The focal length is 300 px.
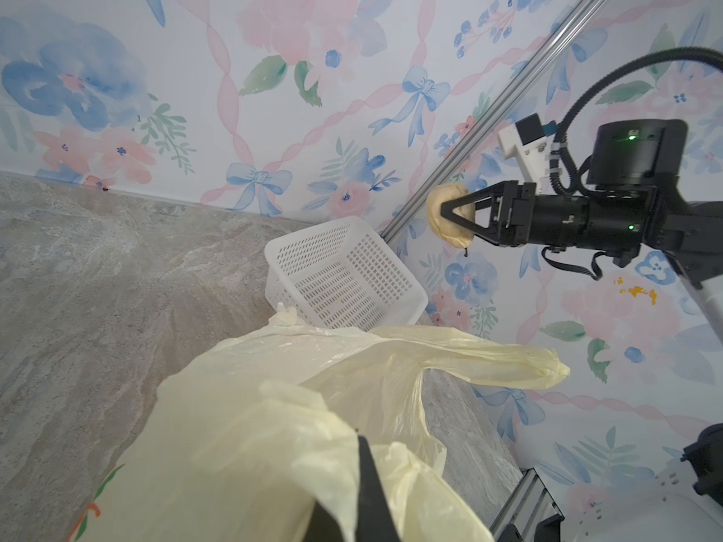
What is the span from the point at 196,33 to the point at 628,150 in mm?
544

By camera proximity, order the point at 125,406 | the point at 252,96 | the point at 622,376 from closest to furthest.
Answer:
the point at 125,406 → the point at 252,96 → the point at 622,376

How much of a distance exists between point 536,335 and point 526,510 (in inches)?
13.85

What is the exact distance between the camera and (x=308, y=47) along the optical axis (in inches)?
19.83

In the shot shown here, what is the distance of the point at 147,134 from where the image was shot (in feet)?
1.57

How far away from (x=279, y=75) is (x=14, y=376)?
0.51 m

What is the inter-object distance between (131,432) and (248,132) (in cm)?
47.3

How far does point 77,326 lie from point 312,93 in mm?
494

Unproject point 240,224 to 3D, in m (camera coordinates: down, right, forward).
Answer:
(-0.090, -0.255, 0.629)

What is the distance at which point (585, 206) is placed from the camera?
1.131 ft

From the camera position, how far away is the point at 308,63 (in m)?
0.52

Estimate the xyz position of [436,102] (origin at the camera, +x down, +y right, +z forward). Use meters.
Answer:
(-0.369, 0.173, 0.721)

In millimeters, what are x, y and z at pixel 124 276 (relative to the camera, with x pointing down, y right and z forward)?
(8, -336, 418)

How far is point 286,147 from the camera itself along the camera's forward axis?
2.044 ft

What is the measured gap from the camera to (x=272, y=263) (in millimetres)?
467

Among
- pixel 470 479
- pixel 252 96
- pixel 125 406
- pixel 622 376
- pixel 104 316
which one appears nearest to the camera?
pixel 125 406

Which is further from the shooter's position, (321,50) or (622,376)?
(622,376)

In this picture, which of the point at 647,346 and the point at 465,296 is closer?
the point at 647,346

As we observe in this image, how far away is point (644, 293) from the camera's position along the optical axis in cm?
63.5

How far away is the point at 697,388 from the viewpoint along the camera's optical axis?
585 millimetres

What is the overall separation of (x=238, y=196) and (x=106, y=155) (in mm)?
229

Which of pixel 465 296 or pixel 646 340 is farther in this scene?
pixel 465 296

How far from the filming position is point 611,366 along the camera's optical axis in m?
0.66
